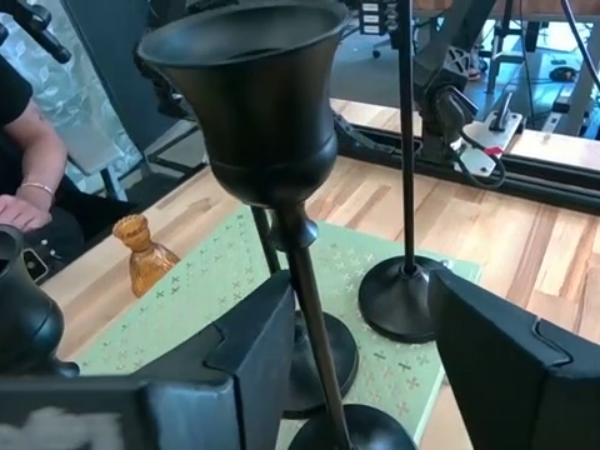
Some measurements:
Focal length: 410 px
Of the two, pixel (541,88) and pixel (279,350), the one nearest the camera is pixel (279,350).
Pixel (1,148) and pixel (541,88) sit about 2.55 metres from each other.
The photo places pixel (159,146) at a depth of 2.86 metres.
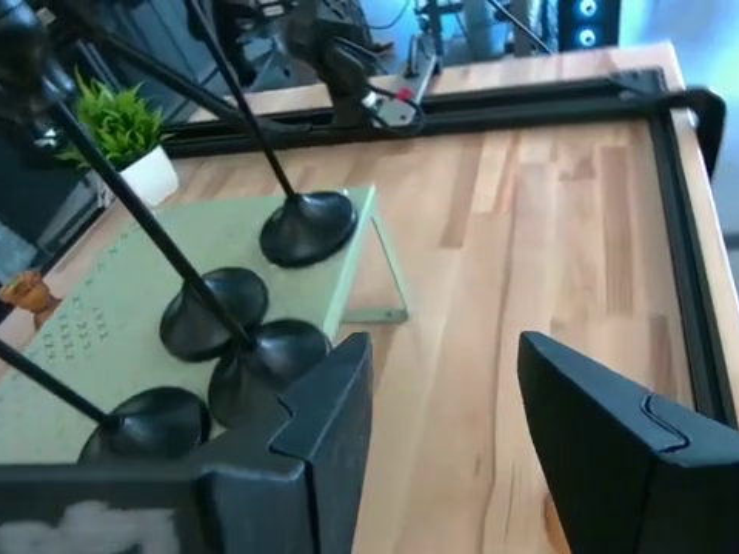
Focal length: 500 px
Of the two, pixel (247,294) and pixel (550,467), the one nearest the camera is pixel (550,467).
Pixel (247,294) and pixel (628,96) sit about 0.50 metres from each other.
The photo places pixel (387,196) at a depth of 0.59 metres.
